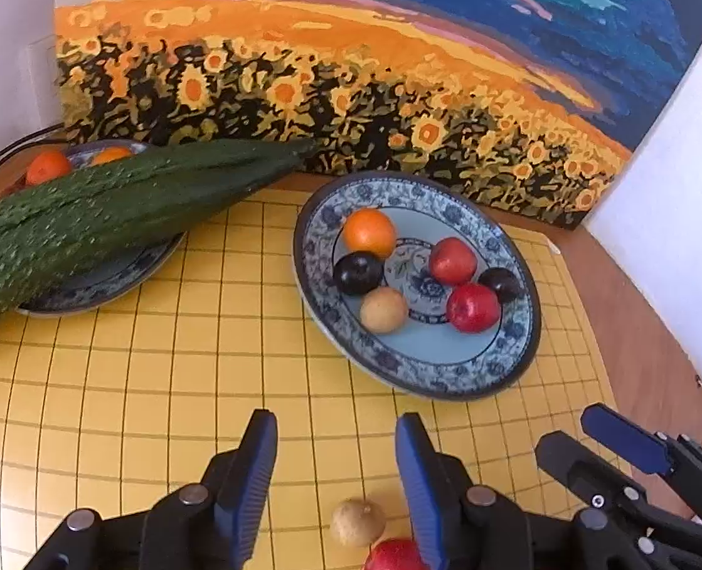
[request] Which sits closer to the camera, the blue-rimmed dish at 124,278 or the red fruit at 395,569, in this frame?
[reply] The red fruit.
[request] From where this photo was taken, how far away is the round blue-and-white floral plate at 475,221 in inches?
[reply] About 11.5 inches.
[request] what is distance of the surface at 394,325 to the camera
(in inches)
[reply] About 8.1 inches.
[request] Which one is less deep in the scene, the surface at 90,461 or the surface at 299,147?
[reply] The surface at 90,461.
